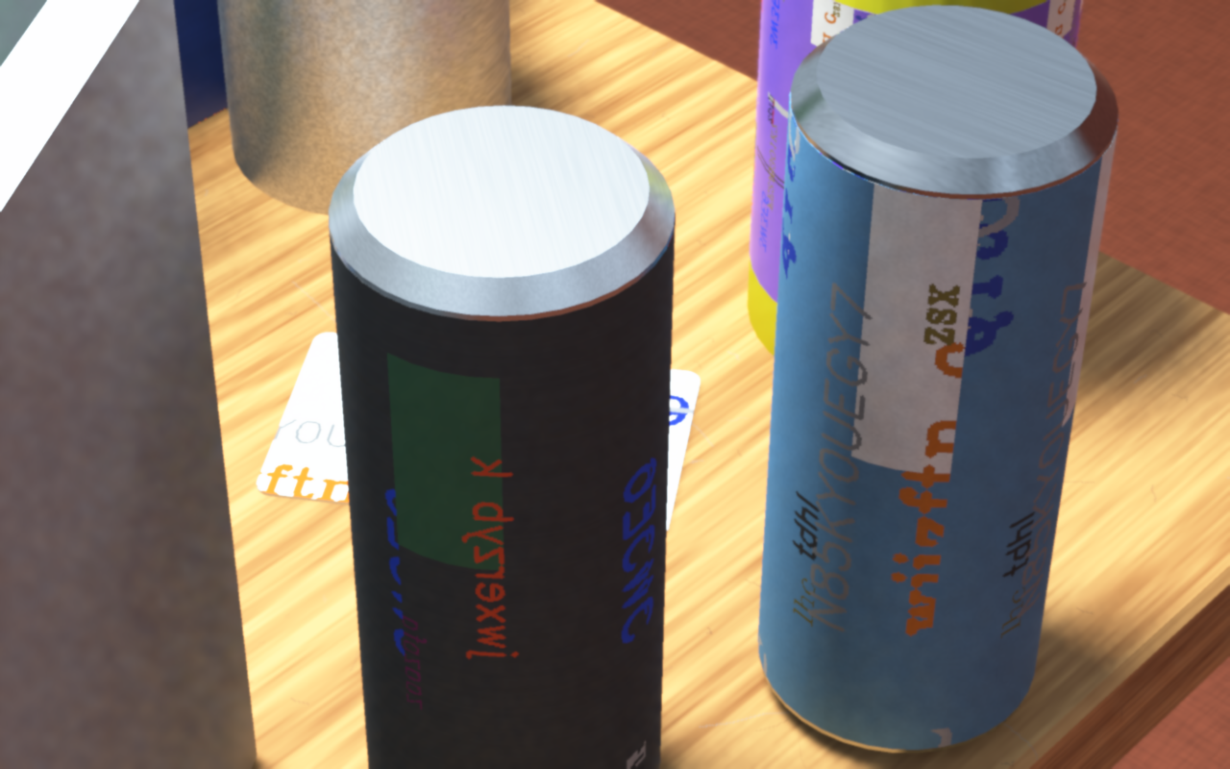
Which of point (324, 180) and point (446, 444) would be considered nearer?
point (446, 444)

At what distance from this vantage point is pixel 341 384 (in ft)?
1.397

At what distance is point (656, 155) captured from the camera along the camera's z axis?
2.140ft

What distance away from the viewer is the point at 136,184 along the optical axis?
392mm

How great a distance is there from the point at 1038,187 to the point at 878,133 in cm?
2.6

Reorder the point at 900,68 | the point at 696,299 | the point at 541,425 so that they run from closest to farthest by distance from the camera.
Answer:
the point at 541,425, the point at 900,68, the point at 696,299

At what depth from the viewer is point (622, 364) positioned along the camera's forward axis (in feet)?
1.336

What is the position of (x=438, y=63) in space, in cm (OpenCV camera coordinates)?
(-4.0, -7.3, 61.1)

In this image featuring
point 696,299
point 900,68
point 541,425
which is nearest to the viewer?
point 541,425

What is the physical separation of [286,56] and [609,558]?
0.710ft

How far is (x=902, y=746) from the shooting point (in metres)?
0.495

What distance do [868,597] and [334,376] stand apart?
15.8 centimetres

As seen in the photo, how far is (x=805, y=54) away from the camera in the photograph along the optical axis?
53.9 cm

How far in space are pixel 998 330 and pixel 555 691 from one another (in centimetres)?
9.3

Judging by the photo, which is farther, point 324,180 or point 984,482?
point 324,180

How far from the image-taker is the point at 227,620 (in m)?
0.469

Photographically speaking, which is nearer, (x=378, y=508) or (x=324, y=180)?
(x=378, y=508)

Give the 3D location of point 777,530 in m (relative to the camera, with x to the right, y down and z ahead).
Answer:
(0.029, 0.026, 0.485)

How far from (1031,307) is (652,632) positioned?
84mm

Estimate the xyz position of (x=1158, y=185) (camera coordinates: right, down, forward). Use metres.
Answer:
(0.357, -0.131, 1.771)

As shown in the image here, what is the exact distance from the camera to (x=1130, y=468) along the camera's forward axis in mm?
565

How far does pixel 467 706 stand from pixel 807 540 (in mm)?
71

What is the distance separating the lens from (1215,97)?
1852 millimetres
